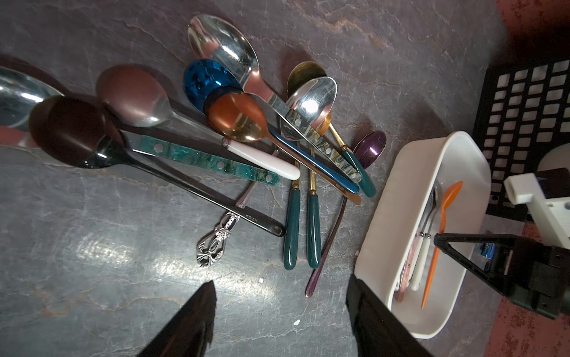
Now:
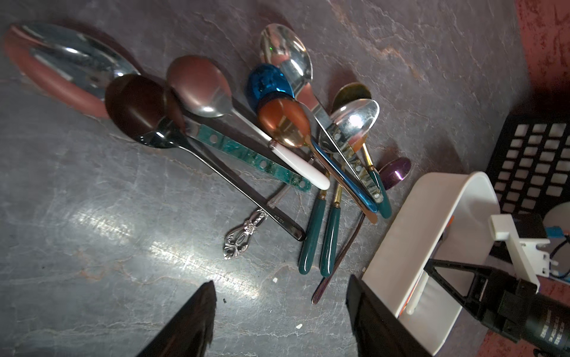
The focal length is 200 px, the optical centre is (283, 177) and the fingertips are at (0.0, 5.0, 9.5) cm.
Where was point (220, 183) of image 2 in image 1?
[180, 193]
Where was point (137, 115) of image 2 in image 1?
[71, 139]
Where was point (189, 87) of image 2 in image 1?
[124, 99]
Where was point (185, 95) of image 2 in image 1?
[122, 109]
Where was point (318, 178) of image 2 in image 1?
[285, 169]
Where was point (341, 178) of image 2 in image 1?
[312, 165]
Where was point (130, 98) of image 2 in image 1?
[59, 123]
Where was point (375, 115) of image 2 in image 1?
[334, 93]
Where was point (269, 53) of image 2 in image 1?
[200, 45]
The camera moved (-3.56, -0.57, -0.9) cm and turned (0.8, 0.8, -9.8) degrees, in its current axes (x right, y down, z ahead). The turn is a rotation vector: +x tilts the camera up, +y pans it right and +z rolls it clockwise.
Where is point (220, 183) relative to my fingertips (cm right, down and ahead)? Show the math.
Match in image 1: (180, 193)
Lens distortion: small
Without the rotation = (180, 193) rotated by (-0.8, -0.8, 9.8) degrees = (175, 178)
Shift in x = 175 − 220 = -45 px
Pixels from centre = 175 − 283 = -108 px
Depth = (focal length × move right − pixels from centre × move ahead) / shift = (200 × (-3.56) − (-108) × (-0.9)) / (-45) = (-712 − 97.2) / (-45) = -809.2 / (-45) = 18.0 cm
Right of the camera = (x − centre x) × depth / focal length = (220 − 283) × 18.0 / 200 = -5.7 cm
Down from the camera = (y − centre y) × depth / focal length = (183 − 177) × 18.0 / 200 = 0.5 cm
From the fingertips = (right, down, depth) − fingertips = (-5.7, 0.5, 18.0) − (0.0, 5.0, 9.5) = (-5.7, -4.5, 8.5) cm
If I closed now, would that point be between the fingertips? no
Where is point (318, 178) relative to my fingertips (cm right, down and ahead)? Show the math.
Match in image 1: (285, 169)
Lens distortion: small
Without the rotation = (285, 169) rotated by (-0.8, -0.8, 9.8) degrees = (283, 172)
Shift in x = 283 − 318 = -35 px
Pixels from centre = 283 − 283 = 0 px
Depth = (focal length × move right − pixels from centre × move ahead) / shift = (200 × (-3.56) − 0 × (-0.9)) / (-35) = (-712 − 0) / (-35) = -712 / (-35) = 20.3 cm
Right of the camera = (x − centre x) × depth / focal length = (318 − 283) × 20.3 / 200 = 3.6 cm
Down from the camera = (y − centre y) × depth / focal length = (178 − 177) × 20.3 / 200 = 0.1 cm
From the fingertips = (right, down, depth) − fingertips = (3.6, 0.1, 20.3) − (0.0, 5.0, 9.5) = (3.6, -4.9, 10.8) cm
If I closed now, would that point be between the fingertips? no
